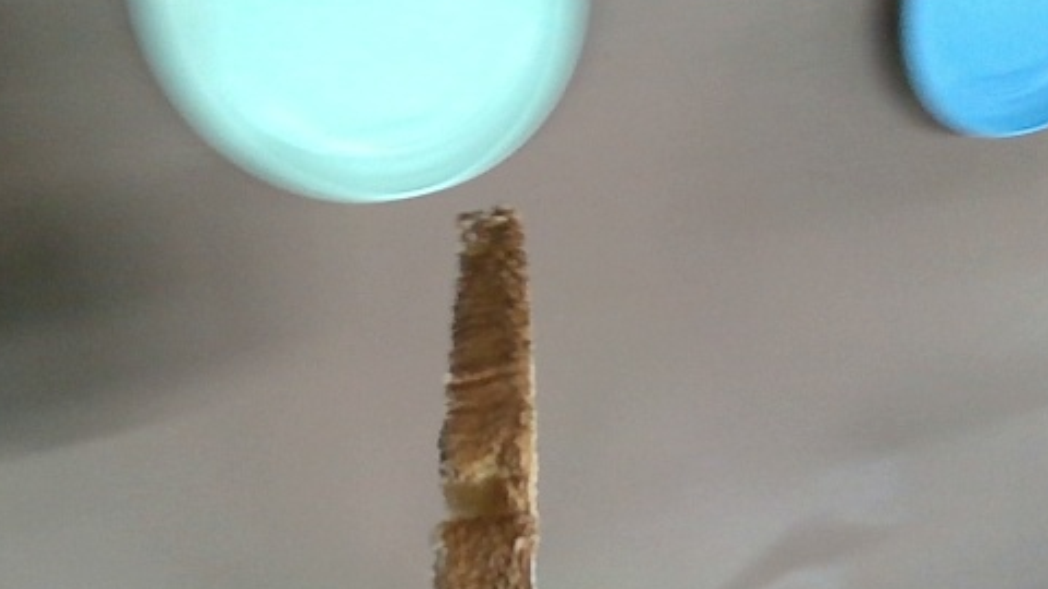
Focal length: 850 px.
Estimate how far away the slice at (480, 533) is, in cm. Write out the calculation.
Actual size: about 1.5 cm
Opposite edges: (436, 533), (539, 535)
Size in pixels = sqrt((539 - 436)^2 + (535 - 533)^2) = 103 px
Distance = focal length * actual size / size in pixels = 850 * 1.5 / 103 = 12.4 cm
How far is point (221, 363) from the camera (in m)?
0.503
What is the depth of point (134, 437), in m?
0.512
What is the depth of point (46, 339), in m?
0.464
